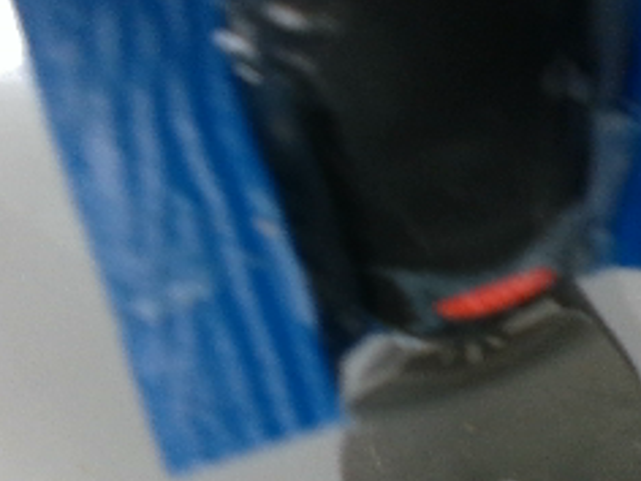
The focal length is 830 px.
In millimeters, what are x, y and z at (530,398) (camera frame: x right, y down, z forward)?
(27, 20, 105)

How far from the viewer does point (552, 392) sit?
0.10 metres

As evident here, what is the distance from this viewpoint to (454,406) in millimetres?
105

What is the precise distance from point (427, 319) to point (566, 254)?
0.01m

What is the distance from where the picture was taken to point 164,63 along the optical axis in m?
0.05

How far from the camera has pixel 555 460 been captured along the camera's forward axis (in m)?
0.11

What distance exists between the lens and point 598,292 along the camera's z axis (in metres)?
0.10

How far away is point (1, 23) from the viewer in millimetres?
89

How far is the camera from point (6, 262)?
9.8 cm

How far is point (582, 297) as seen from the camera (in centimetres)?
10.5

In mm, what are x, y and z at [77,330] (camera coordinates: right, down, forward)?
(-29, 11, 102)

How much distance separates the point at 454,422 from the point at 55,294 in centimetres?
5.1

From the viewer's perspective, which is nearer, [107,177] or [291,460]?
[107,177]

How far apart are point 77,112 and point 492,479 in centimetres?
7.8

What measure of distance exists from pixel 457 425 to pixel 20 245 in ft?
0.19

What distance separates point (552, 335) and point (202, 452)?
0.06m

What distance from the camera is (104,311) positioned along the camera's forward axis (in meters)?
0.10

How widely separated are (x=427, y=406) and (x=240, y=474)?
2.6 cm

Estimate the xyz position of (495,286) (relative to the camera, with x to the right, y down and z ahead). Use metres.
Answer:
(0.014, 0.004, 0.065)
